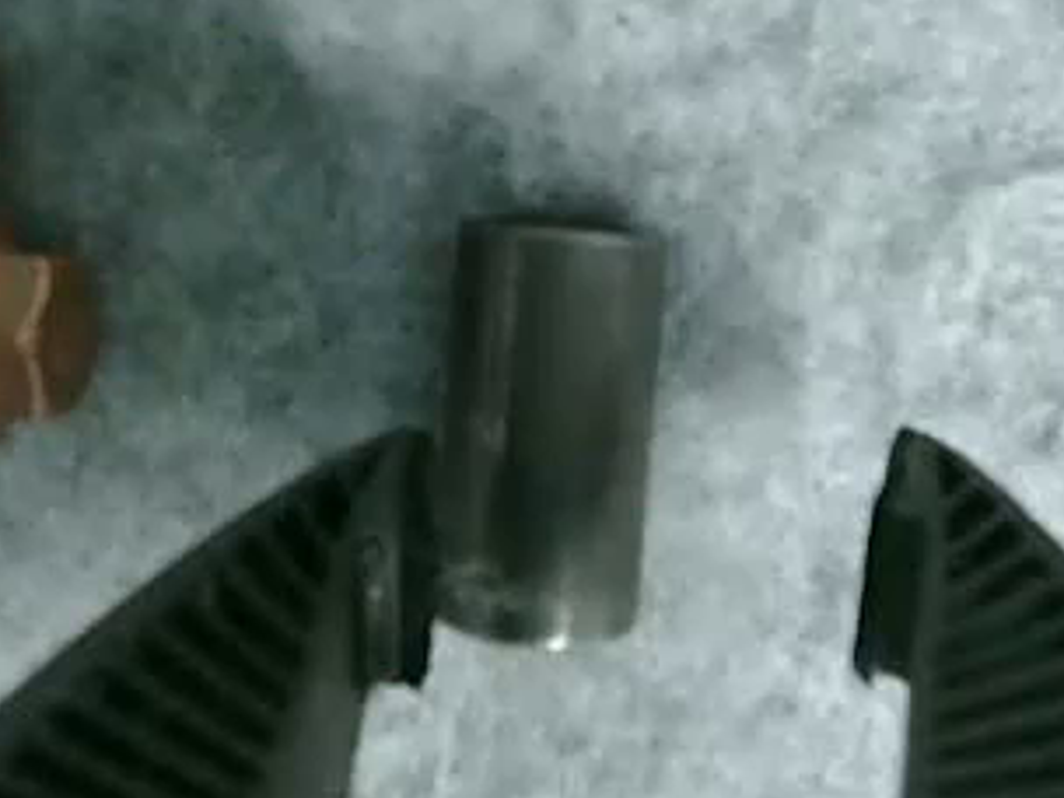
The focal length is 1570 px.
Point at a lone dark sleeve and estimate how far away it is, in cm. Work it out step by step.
Location: (554, 428)
Edge pixels: (526, 646), (562, 217)
Span in the image = √((562 - 526)² + (646 - 217)²) = 431 px
Physical span ≈ 3.4 cm
Distance = focal length × physical span / span in the image = 1570 × 3.4 / 431 = 12.4 cm
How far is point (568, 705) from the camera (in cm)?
14.0
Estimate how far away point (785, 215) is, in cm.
13.8
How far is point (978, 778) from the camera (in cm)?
9.0
